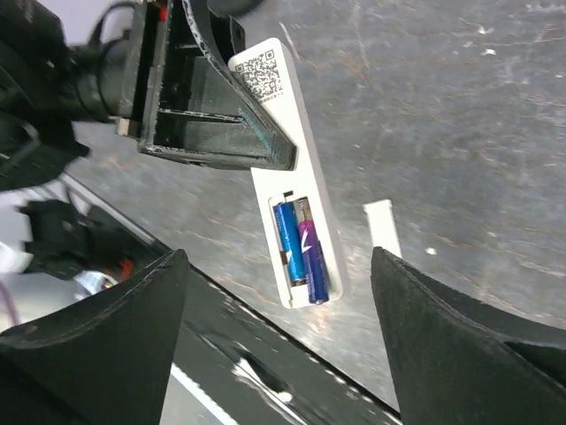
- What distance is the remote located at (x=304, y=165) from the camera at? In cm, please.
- Somewhere near 20.1 centimeters.
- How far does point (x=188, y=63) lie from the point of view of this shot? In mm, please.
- Looks like 222 millimeters.
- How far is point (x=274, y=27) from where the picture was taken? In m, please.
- 0.498 meters.
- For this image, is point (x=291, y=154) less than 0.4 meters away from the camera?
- yes
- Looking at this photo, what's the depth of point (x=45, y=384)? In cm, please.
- Around 6.0 centimeters.
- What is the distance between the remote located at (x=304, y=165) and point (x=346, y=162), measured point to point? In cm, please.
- That's roughly 23.1 centimeters.
